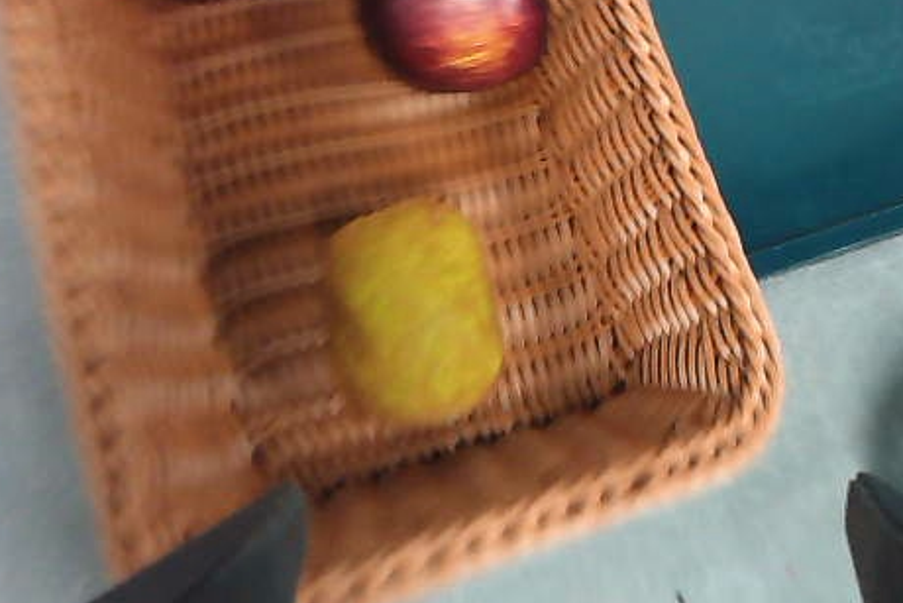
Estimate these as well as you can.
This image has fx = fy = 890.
<question>As seen in this image, should the gripper go down or up to get clear of the wicker basket seen at (197, 140)?</question>
<answer>Down.</answer>
<question>Relative to the wicker basket seen at (197, 140), is the small dull yellowish-brown oval fruit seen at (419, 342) up or down in the image?</question>
<answer>Down.</answer>
<question>Which lateral direction increases the gripper's distance from the wicker basket seen at (197, 140)?</question>
<answer>Right.</answer>
<question>Someone wants to drag the small dull yellowish-brown oval fruit to the wicker basket seen at (197, 140). Do they drag it right or left in the picture?</question>
<answer>Left.</answer>
<question>Would the fingertips move past the small dull yellowish-brown oval fruit with the gripper advancing 30 centimetres?</question>
<answer>Yep.</answer>
